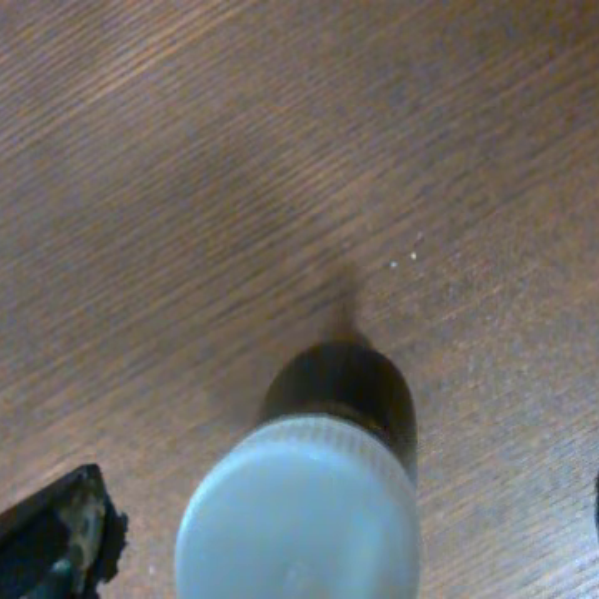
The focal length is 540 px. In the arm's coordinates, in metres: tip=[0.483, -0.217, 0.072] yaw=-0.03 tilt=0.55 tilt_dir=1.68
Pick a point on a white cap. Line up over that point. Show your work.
White cap: at (300, 514)
Going straight down, the gripper lands at: (330, 496)
Gap right in the image ≈ 0.000 m
Gap up in the image ≈ 0.006 m (as if seen from straight overhead; perspective puts the point's pixel below the landing spot)
Image right, in the arm's axes = (cos(yaw), sin(yaw)) = (cos(-0.03), sin(-0.03)) = (1.000, -0.030)
Image up, in the arm's axes = (-sin(yaw), cos(yaw)) = (0.030, 1.000)
Move = gap right × image right + gap up × image up = 0.000 × (1.000, -0.030) + 0.006 × (0.030, 1.000) = (0.000, 0.006) m
Goal = tip + move = (0.483, -0.217) + (0.000, 0.006) = (0.483, -0.211) m
Distance to move = √(0.000² + 0.006²) = 0.006 m
Lined up to begin with (within 0.02 m)? 0.006 < 0.02, so yes
